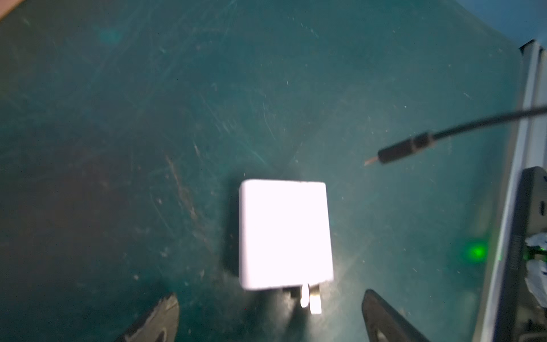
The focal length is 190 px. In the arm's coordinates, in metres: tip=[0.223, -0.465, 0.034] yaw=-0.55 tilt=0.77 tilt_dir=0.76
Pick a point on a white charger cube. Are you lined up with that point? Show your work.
White charger cube: at (284, 233)
Spot straight below the gripper: (270, 293)
Gap right in the image ≈ 0.006 m
Gap up in the image ≈ 0.027 m
Image right, in the arm's axes = (cos(yaw), sin(yaw)) = (cos(-0.55), sin(-0.55)) = (0.853, -0.523)
Image up, in the arm's axes = (-sin(yaw), cos(yaw)) = (0.523, 0.853)
Move = gap right × image right + gap up × image up = 0.006 × (0.853, -0.523) + 0.027 × (0.523, 0.853) = (0.019, 0.020) m
Goal = tip + move = (0.223, -0.465) + (0.019, 0.020) = (0.242, -0.445) m
Length of the move = √(0.019² + 0.020²) = 0.028 m
Lined up (within 0.02 m)? 0.028 ≥ 0.02, so no
